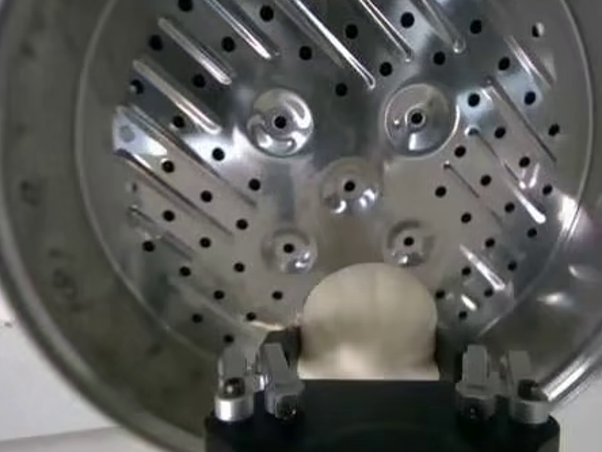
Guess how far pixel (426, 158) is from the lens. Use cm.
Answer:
about 24.2 cm
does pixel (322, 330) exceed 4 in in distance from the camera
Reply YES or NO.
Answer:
YES
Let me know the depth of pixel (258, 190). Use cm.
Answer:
about 25.0 cm
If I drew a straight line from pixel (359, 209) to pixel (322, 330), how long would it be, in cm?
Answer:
about 7.2 cm
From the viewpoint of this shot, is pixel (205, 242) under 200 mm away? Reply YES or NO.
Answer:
NO
